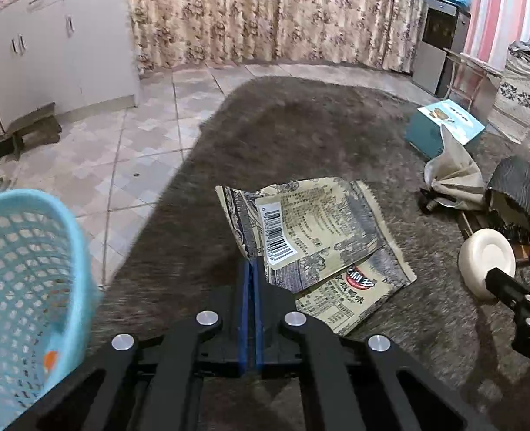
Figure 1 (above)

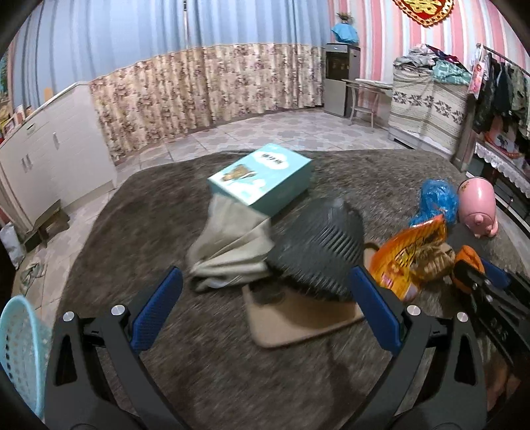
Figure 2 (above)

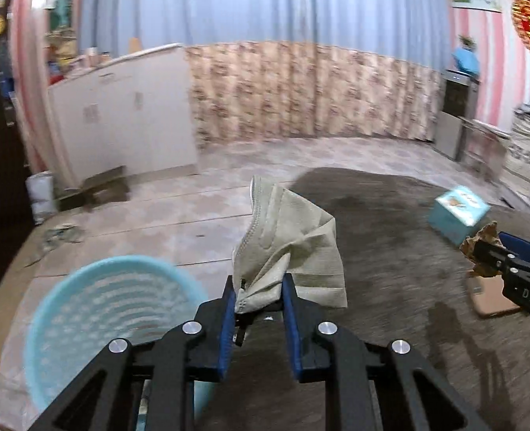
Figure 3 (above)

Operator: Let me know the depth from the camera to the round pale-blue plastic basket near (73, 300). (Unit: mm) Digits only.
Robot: 250
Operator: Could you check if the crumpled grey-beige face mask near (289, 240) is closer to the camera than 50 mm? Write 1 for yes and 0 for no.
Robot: 0
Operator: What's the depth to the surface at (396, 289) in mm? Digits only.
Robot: 239
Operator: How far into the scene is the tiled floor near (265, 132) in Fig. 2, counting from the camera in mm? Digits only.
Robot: 1888
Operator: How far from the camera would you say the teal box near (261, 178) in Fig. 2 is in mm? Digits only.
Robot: 226
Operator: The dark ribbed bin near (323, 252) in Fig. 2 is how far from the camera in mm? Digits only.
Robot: 143
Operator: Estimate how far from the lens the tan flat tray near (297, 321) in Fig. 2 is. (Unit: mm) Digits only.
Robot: 151
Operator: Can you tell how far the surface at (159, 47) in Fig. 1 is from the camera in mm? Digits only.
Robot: 1658
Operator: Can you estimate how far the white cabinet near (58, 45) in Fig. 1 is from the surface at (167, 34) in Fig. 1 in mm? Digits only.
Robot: 920
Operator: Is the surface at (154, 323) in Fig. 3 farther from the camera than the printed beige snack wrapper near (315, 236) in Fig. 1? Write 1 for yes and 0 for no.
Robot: 1
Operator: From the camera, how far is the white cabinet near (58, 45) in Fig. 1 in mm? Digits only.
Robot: 907
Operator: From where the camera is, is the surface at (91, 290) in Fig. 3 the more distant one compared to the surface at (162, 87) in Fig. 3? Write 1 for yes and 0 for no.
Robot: 0
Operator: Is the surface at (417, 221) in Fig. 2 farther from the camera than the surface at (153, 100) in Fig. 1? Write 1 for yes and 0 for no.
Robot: 0
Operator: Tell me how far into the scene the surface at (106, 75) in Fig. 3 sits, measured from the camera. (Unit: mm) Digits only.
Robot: 1099
